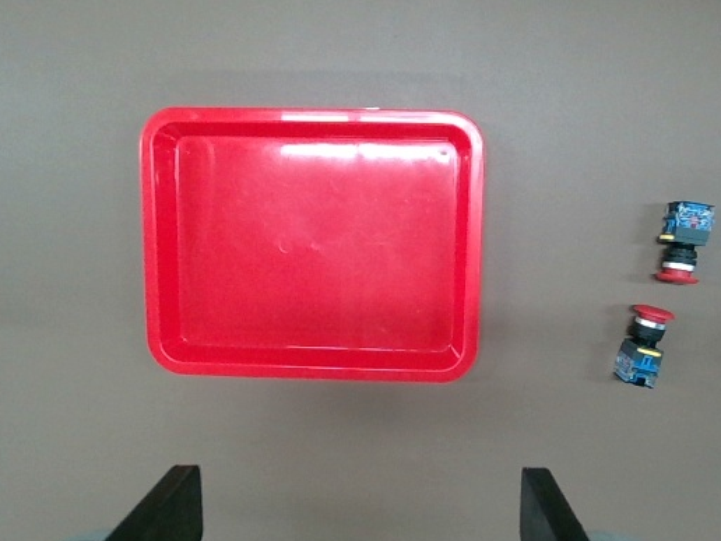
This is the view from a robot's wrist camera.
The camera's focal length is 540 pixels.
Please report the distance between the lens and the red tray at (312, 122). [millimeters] 520mm.
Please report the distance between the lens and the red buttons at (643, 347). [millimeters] 540mm.
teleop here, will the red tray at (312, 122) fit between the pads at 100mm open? No.
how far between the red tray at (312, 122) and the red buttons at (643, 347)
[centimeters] 39.5cm.
